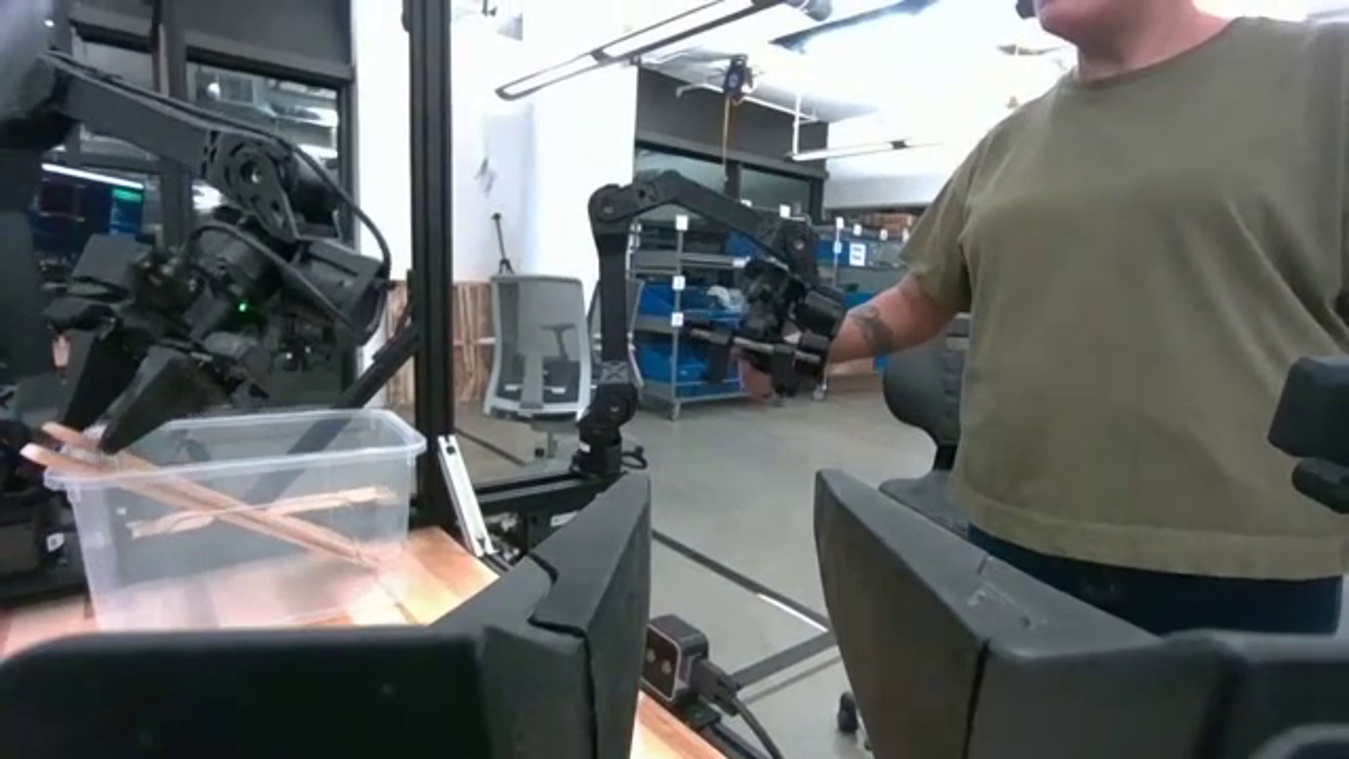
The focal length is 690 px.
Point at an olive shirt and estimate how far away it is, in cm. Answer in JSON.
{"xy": [1130, 241], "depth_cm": 58.1}
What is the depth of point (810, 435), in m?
5.073
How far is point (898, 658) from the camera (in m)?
0.077
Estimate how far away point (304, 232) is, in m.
0.539
